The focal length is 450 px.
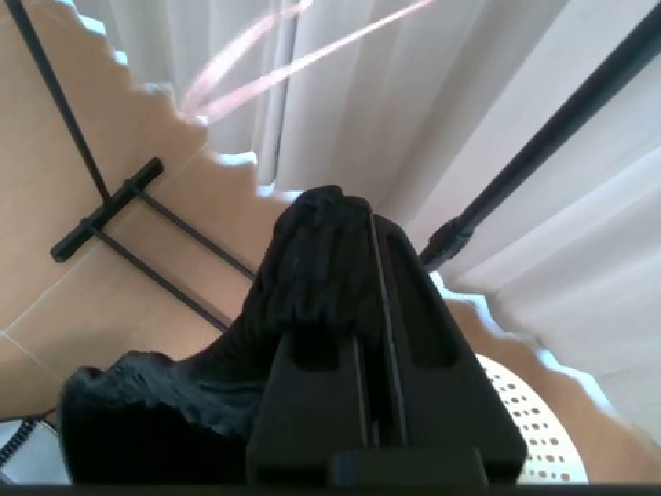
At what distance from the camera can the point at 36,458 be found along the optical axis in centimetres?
79.8

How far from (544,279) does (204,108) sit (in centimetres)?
109.1

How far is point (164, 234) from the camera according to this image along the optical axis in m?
1.29

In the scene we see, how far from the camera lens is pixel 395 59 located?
0.83 meters

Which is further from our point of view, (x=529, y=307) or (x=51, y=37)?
(x=51, y=37)

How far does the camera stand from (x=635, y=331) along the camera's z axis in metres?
1.06

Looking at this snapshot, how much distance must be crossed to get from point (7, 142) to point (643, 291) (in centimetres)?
169.7

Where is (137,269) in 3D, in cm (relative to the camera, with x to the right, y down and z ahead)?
(-52.9, 5.8, 123.1)

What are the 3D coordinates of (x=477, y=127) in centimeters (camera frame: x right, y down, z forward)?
(28.3, -23.2, 86.9)

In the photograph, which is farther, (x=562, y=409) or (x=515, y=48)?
(x=562, y=409)

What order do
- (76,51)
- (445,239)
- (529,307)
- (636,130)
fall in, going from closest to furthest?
(445,239) < (636,130) < (529,307) < (76,51)

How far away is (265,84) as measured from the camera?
3.437 ft

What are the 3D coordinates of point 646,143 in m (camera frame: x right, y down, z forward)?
(0.499, -0.164, 0.710)

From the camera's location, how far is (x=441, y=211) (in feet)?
3.79

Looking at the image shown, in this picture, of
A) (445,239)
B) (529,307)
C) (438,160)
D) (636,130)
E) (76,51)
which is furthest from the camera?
(76,51)

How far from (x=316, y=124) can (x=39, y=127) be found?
883 millimetres

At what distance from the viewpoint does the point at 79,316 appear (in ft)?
3.77

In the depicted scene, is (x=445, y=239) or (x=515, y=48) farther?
(x=515, y=48)

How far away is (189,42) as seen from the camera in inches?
45.79

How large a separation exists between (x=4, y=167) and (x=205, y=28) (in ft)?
2.38

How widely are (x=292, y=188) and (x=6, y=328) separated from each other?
84.1cm

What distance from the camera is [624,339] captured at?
1.11 meters

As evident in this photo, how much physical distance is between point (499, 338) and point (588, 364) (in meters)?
0.25
